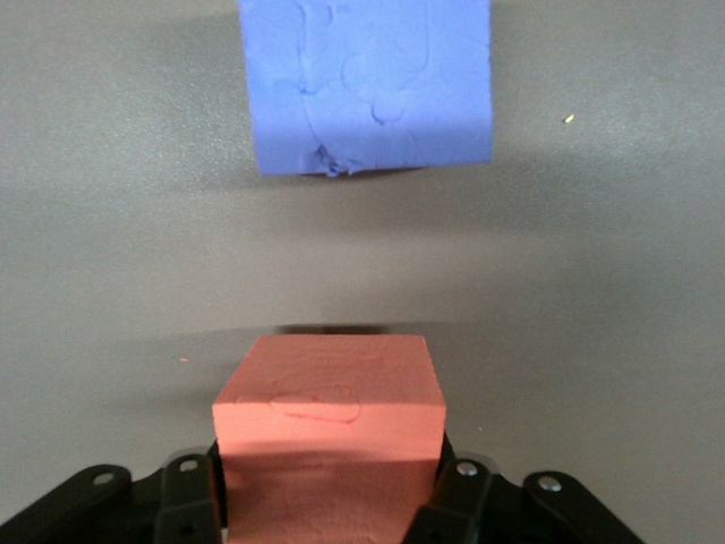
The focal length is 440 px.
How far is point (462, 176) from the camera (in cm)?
17.3
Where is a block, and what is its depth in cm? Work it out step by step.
Position in the image: (329, 419)
Edges: (218, 439), (442, 439)
Apparent size = 442 - 218 = 224 px
Real size ≈ 6.1 cm
Distance = focal length * real size / apparent size = 440 * 6.1 / 224 = 12.0 cm
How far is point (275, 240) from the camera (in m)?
0.176
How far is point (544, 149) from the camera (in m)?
0.171
